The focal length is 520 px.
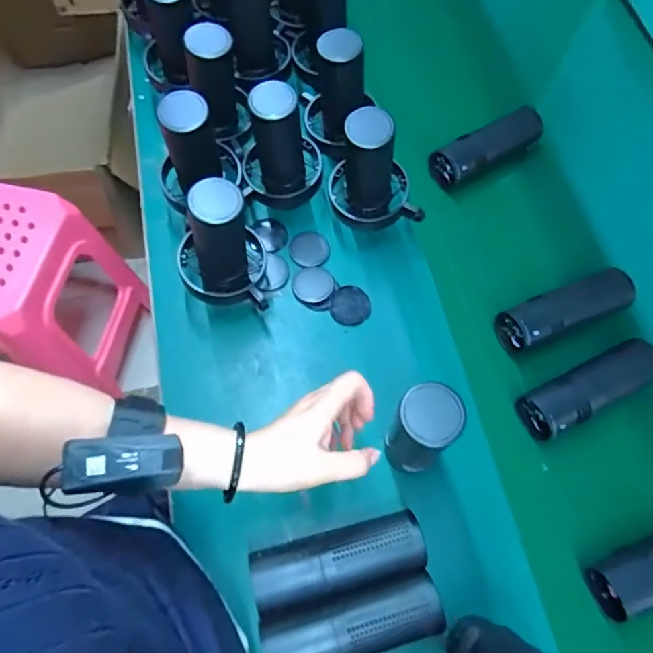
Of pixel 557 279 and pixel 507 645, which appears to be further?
pixel 557 279

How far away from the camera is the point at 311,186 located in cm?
63.7

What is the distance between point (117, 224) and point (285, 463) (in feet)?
3.675

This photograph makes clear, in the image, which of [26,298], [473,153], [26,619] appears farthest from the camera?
[26,298]

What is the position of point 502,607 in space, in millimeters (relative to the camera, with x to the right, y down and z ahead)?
(194, 310, 572)

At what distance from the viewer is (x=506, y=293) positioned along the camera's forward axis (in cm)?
67.6

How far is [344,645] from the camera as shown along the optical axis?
456mm

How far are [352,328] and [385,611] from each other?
303 millimetres

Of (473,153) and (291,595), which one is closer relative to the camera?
(291,595)

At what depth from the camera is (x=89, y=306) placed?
141.1 centimetres

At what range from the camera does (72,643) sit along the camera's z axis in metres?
0.176

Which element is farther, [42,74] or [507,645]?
[42,74]

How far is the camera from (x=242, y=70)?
0.718 metres

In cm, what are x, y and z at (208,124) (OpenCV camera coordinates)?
(-14.8, -25.3, 65.1)

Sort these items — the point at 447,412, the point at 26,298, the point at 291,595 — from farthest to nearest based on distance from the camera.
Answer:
the point at 26,298 > the point at 291,595 > the point at 447,412

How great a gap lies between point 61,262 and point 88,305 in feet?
1.466

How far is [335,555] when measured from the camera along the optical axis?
0.483m

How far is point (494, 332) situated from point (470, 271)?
0.285 ft

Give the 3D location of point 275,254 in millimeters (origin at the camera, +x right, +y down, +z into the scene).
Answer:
(-65, -92, 670)

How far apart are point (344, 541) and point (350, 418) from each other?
0.411ft

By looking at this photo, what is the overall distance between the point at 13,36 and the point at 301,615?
71.24 inches

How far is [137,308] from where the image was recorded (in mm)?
1342

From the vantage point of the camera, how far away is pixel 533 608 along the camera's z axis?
0.564m
